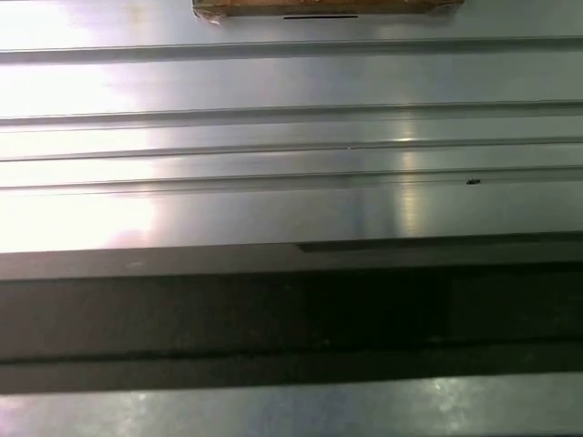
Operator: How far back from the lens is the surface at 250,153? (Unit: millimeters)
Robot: Maybe 220 mm.
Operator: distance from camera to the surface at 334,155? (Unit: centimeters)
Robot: Around 22.1 cm.
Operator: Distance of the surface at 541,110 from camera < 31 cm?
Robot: yep
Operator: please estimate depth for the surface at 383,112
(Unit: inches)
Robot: It's about 8.5 in away.
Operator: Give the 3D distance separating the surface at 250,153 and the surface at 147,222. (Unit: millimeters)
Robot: 76 mm
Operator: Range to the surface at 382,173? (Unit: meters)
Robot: Approximately 0.223 m.
